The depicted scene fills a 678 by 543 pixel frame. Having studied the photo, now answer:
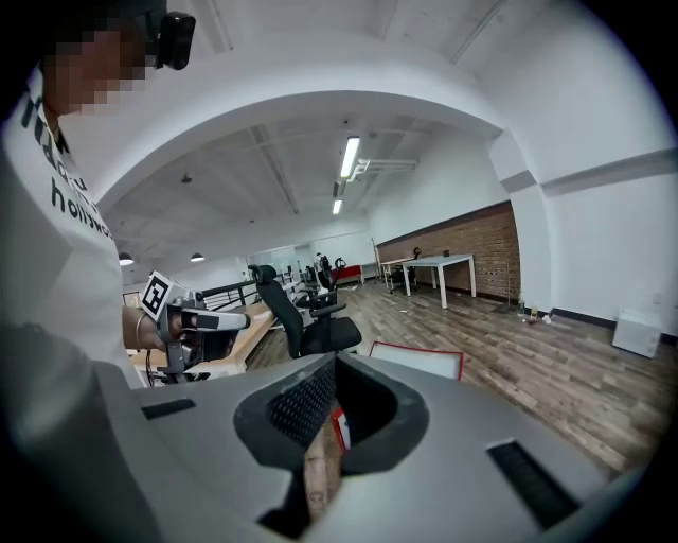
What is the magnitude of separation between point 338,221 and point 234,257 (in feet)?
14.431

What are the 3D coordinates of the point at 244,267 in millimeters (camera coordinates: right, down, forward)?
(-3665, -279, 5806)

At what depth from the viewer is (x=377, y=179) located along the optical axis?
4.115 m

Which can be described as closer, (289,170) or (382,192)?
(289,170)

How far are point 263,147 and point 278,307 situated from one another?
3.056 meters

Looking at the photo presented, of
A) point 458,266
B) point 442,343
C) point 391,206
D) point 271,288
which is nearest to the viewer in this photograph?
point 271,288

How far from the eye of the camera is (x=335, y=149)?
2.910 metres

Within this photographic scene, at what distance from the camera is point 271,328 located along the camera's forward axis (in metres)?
2.814

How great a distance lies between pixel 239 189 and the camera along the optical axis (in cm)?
369.8

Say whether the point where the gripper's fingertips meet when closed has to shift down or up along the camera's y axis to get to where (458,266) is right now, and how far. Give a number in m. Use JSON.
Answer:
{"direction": "up", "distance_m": 0.209}

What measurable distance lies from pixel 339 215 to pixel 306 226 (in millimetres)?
1374

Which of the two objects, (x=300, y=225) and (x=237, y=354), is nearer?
(x=237, y=354)

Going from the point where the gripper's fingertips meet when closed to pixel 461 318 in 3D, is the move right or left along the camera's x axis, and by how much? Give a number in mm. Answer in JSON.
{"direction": "right", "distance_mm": 1666}

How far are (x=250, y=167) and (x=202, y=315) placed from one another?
162.43 inches

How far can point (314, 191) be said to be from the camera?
15.463ft

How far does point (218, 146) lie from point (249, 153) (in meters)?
0.624

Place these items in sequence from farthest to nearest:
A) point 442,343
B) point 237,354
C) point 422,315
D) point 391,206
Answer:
point 391,206 → point 422,315 → point 442,343 → point 237,354

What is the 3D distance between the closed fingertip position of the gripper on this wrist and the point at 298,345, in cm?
113.6

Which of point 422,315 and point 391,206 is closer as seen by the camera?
point 422,315

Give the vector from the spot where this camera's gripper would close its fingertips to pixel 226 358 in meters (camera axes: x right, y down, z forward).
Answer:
(-0.428, 0.276, 0.406)

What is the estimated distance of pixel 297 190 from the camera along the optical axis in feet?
14.661

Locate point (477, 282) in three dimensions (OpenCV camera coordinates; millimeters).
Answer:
(2411, 134, 2252)

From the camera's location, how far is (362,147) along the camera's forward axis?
2.749 metres

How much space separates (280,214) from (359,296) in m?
4.417

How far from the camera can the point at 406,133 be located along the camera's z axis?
7.495ft

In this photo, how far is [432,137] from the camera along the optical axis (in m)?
2.163

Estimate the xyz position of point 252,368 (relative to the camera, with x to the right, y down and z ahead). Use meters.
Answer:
(-1.000, 1.108, 1.614)
